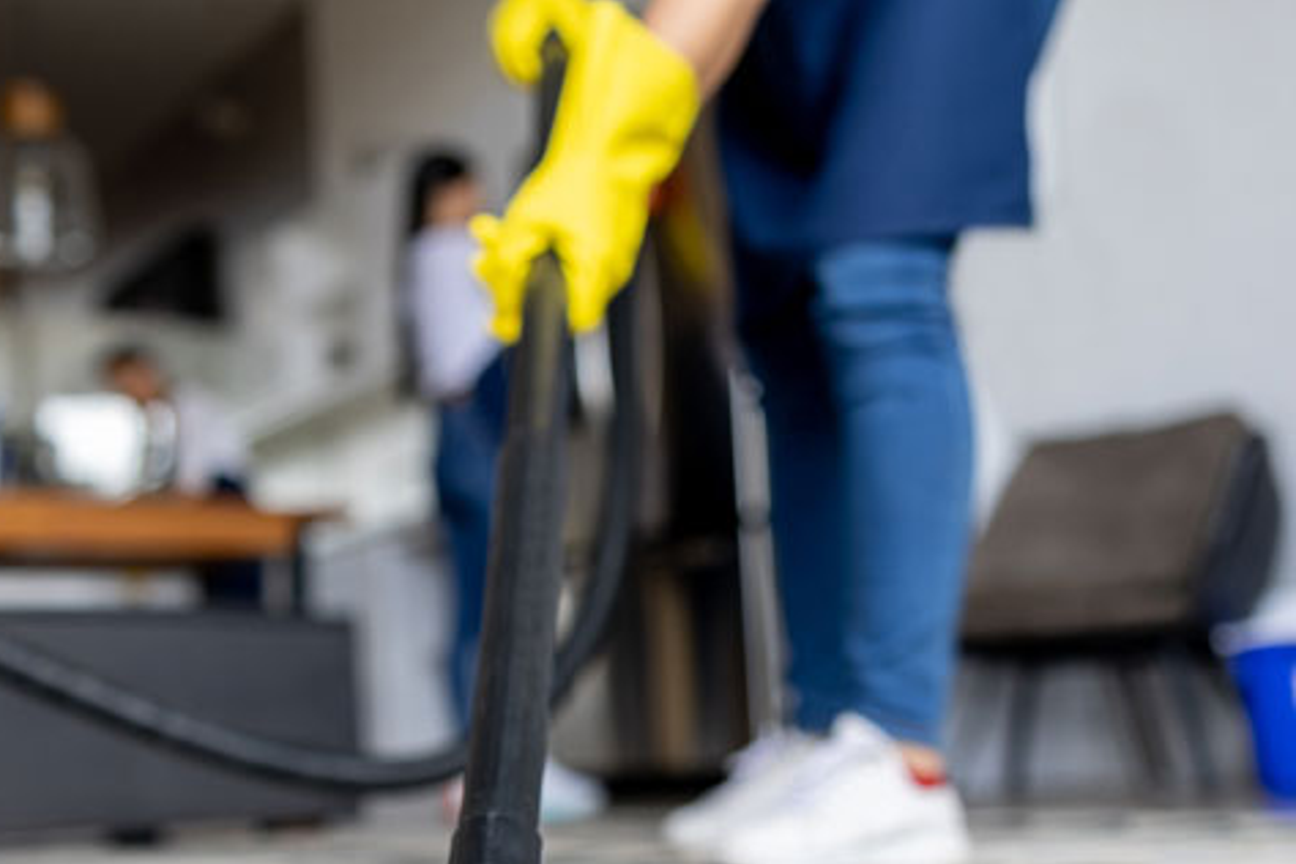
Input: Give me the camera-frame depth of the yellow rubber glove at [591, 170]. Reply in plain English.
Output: The image puts the yellow rubber glove at [591, 170] at a depth of 1.63m.
